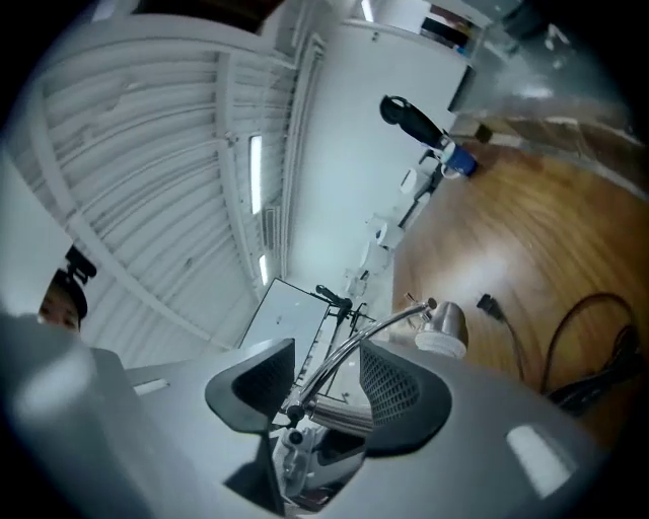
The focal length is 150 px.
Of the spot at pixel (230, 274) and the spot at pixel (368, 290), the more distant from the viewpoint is the spot at pixel (368, 290).
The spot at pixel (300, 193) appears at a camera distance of 3.0 m.
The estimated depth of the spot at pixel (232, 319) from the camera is 3.4 m.
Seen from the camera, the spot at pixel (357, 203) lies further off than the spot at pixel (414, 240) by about 2.2 m.
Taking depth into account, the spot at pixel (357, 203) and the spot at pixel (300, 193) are 1.2 m apart.
